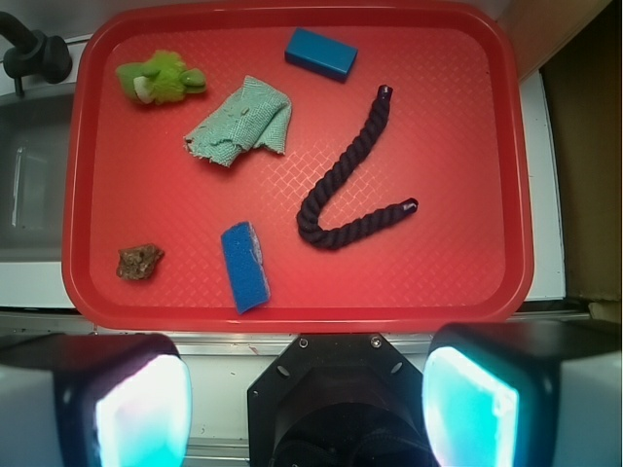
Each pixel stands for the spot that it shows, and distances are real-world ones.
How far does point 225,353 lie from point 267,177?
0.518 feet

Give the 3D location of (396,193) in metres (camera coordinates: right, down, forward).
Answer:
(0.088, -0.039, 0.279)

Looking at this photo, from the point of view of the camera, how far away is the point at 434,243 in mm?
275

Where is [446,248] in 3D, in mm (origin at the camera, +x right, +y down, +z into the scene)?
(130, 9, 274)

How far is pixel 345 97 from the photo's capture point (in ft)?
0.942

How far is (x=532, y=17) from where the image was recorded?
241 millimetres

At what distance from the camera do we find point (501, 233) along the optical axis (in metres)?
0.274

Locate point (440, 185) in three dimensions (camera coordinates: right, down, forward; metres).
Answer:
(0.127, -0.046, 0.279)

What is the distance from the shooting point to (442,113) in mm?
284

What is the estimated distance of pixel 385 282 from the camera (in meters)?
0.273

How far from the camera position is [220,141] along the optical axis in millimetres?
256

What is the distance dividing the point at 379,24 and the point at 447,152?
13.7 centimetres

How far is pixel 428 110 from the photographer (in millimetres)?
284

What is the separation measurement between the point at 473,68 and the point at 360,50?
0.352 ft

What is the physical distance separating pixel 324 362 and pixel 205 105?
24.6 cm

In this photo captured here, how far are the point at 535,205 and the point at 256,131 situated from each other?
0.257m

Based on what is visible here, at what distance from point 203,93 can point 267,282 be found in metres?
0.182

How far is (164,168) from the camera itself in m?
0.288
